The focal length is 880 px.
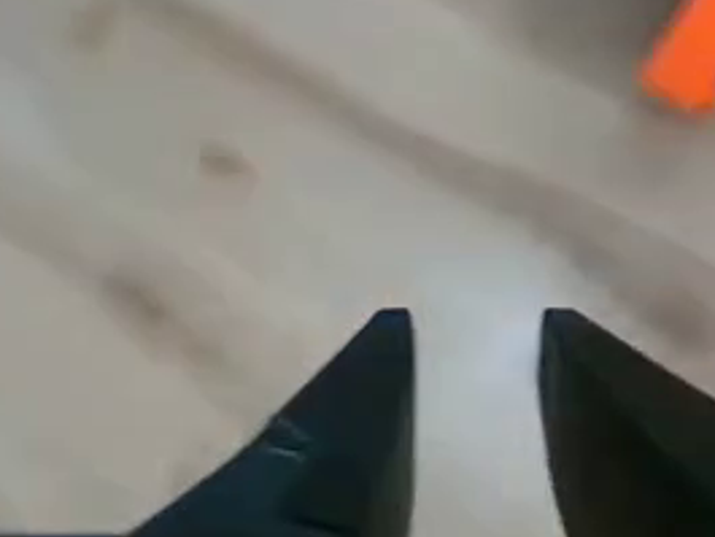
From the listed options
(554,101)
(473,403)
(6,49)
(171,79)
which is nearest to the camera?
(554,101)

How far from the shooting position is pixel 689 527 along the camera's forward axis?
65 mm

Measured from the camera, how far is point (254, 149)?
337 mm

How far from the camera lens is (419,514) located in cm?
33.1

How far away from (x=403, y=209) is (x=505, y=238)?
3.9 centimetres

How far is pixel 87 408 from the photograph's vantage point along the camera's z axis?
1.225 ft

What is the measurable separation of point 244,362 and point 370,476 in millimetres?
285

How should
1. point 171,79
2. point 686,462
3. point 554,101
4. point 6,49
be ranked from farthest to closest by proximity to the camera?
point 6,49
point 171,79
point 554,101
point 686,462

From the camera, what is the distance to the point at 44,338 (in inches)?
14.82

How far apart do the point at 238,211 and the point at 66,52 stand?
0.100m

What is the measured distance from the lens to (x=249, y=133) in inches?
13.26

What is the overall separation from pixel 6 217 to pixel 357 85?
0.537 ft

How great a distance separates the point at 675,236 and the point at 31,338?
26.2 cm

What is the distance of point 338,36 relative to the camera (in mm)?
321

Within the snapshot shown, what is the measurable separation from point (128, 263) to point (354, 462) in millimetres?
306

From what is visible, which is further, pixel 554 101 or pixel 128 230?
pixel 128 230

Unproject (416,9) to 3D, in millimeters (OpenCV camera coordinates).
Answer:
(22, -94, 310)

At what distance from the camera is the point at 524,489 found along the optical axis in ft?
1.039

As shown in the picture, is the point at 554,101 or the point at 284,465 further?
the point at 554,101

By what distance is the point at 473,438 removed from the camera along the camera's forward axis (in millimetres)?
321

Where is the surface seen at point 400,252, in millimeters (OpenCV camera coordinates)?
(16, -6, 322)

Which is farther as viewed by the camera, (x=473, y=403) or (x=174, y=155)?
(x=174, y=155)

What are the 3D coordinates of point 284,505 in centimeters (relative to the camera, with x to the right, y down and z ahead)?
(-0.5, 1.6, 6.3)
